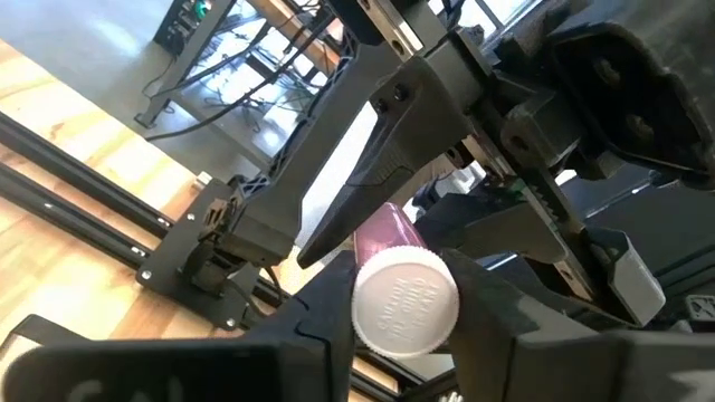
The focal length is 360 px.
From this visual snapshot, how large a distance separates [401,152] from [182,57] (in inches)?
65.66

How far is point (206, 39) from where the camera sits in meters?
1.445

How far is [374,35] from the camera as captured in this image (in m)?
0.159

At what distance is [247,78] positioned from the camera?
92.71 inches

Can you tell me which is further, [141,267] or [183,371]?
[141,267]

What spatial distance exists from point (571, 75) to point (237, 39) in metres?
2.609

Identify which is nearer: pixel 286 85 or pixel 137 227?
pixel 137 227

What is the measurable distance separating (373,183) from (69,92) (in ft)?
1.839

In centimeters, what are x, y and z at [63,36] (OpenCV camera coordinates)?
(-140.7, -79.4, 169.0)

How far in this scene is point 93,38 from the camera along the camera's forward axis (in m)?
1.825

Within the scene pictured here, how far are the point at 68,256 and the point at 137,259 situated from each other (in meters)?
0.062

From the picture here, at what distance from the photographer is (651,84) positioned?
8.5 centimetres

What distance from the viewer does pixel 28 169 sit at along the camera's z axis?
0.386m

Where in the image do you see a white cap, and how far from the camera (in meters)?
(404, 302), 0.082 meters

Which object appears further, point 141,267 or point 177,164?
point 177,164

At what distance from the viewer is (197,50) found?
4.815 ft

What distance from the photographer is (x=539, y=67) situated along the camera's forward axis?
117 mm

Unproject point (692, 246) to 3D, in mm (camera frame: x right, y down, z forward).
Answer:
(349, 44, 377)
